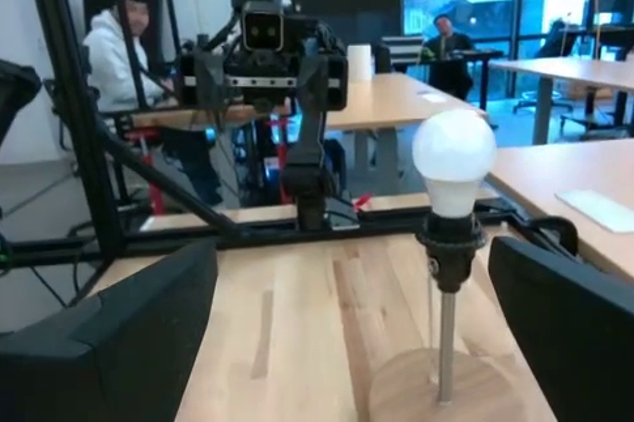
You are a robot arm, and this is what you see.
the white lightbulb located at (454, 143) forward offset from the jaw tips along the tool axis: 18.6 cm
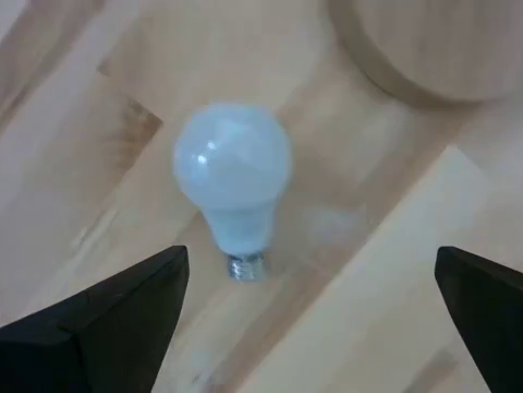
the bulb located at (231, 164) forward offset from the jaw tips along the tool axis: 6.0 cm
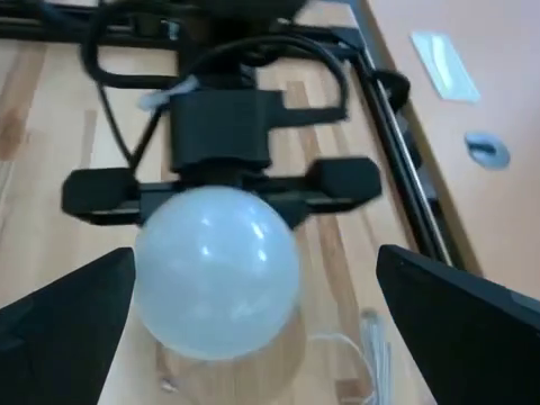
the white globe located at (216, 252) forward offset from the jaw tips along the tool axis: 1.7 cm
